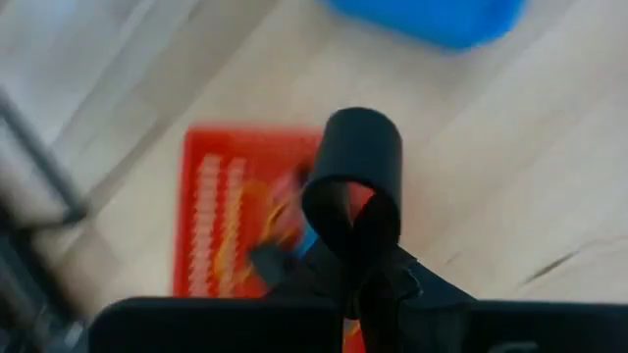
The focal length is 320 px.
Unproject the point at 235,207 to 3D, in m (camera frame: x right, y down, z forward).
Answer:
(-0.054, 0.018, 0.211)

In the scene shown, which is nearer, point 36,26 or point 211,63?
point 211,63

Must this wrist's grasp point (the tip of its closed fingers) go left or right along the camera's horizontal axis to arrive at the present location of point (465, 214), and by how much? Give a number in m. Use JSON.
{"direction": "right", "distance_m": 0.079}

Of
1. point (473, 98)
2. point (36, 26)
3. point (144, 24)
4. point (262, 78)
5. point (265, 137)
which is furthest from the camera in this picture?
point (36, 26)

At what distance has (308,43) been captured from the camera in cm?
21.5

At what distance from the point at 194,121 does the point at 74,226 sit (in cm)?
14.2

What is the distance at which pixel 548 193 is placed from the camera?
17.8cm

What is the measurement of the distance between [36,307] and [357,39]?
31.7 centimetres

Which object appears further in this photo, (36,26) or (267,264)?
(36,26)

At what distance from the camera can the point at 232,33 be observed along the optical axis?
9.02 inches

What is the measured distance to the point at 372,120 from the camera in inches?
3.38

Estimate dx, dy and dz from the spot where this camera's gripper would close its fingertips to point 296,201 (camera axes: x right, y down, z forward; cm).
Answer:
(-2.3, -0.4, 10.3)

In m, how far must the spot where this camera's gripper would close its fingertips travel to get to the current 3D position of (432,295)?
0.052

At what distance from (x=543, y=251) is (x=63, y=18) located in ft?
1.309

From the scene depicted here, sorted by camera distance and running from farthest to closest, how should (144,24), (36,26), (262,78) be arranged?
(36,26) > (144,24) > (262,78)

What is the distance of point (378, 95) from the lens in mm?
203

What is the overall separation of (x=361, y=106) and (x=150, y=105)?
164 mm

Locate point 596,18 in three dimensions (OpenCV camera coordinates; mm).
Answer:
(153, -89, 173)

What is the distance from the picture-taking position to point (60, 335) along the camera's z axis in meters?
0.233

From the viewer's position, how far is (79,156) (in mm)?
263

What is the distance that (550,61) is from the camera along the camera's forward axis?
0.178m

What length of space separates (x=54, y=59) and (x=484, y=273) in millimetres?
371

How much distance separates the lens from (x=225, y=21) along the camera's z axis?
0.757 ft

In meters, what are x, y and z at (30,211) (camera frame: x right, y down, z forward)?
(-0.249, 0.028, 0.274)

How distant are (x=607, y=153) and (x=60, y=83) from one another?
396 millimetres

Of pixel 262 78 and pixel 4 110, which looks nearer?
pixel 262 78

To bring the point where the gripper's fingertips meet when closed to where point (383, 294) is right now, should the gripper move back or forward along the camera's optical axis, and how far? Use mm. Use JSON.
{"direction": "back", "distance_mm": 42}
